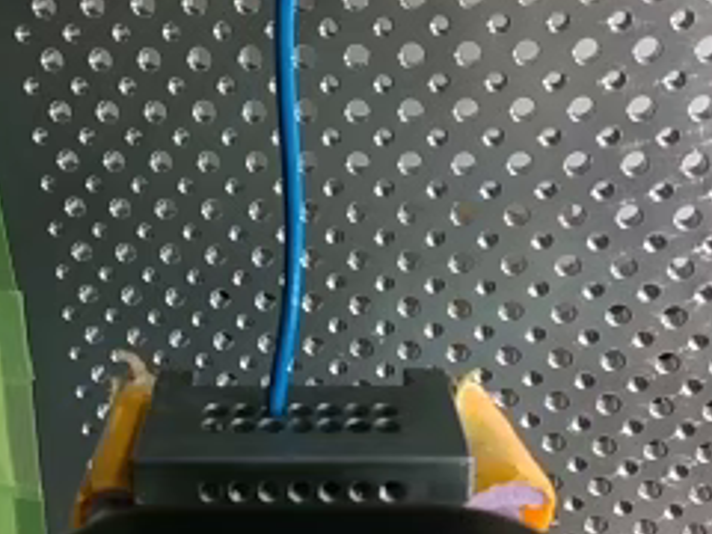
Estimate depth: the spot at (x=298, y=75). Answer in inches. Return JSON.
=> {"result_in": 13.2}
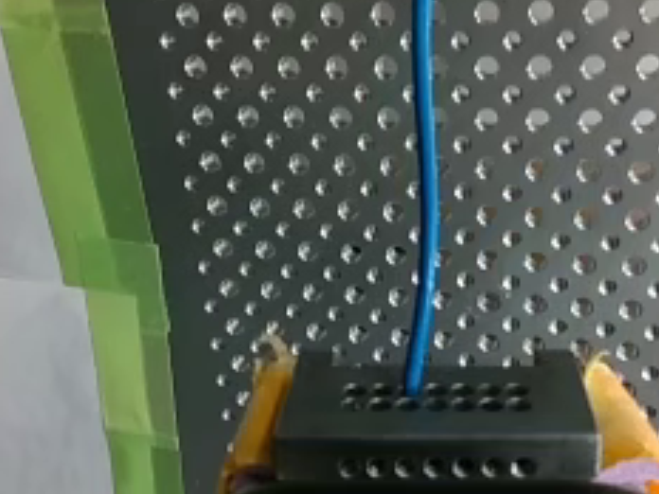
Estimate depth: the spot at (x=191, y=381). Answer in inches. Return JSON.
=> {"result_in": 16.8}
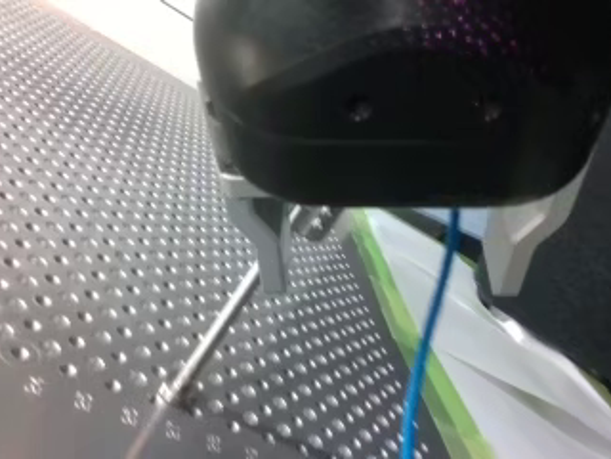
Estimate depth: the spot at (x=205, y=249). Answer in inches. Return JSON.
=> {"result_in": 16.9}
